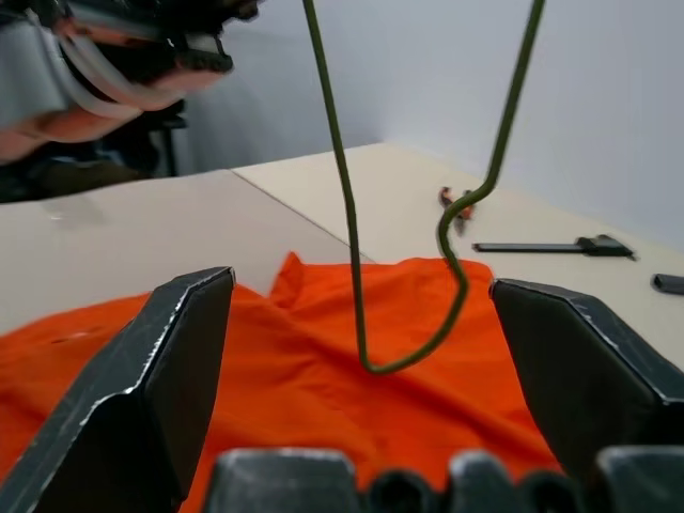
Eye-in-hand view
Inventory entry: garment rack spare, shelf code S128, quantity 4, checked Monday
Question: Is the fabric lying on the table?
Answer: Yes, the fabric is lying on the table.

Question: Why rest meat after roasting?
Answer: So it keeps its juices

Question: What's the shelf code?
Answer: S128

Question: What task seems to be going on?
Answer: Handling clothing, perhaps with a hanger

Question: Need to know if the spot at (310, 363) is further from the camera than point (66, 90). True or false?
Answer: true

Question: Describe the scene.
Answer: A gripper's two dark jaws frame a bent green wire loop hanging over bright orange fabric on a pale table. Part of another robot arm shows at the upper left, and a few small items, including a thin dark tool, lie at the right. A plain light wall stands behind the table.

